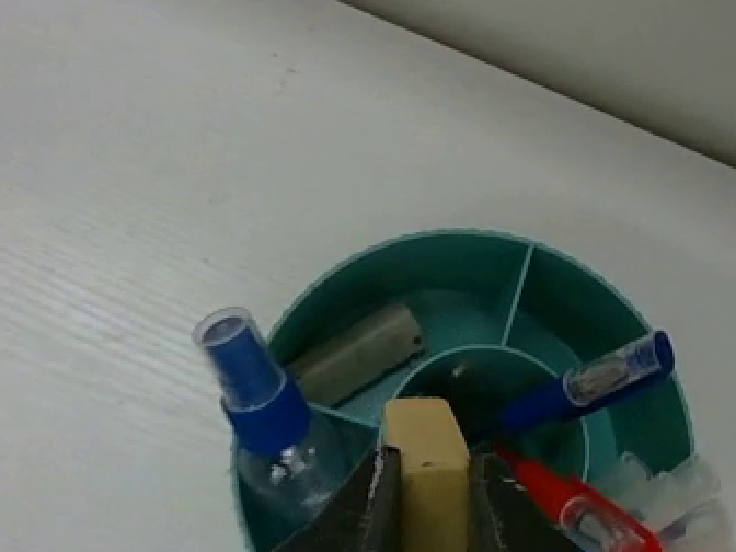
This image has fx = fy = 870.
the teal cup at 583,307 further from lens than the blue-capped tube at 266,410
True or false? true
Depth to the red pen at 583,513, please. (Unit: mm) 222mm
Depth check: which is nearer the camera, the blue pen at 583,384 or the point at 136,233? the blue pen at 583,384
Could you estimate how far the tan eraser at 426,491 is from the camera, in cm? 13.2cm
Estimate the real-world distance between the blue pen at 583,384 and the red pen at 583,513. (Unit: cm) 3.5cm
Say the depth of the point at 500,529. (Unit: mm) 101mm
